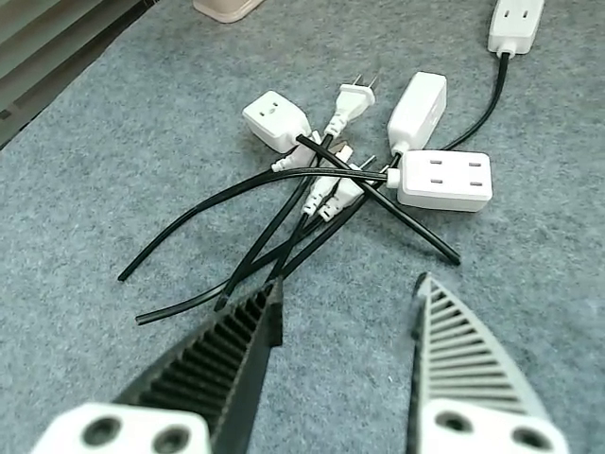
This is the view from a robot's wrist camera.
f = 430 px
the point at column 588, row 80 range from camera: 0.295 meters
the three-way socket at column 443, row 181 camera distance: 0.248 meters
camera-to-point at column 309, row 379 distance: 0.229 meters
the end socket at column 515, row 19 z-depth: 0.321 meters
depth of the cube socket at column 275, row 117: 0.298 meters
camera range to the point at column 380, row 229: 0.269 meters
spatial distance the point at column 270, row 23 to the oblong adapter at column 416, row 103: 0.204 meters
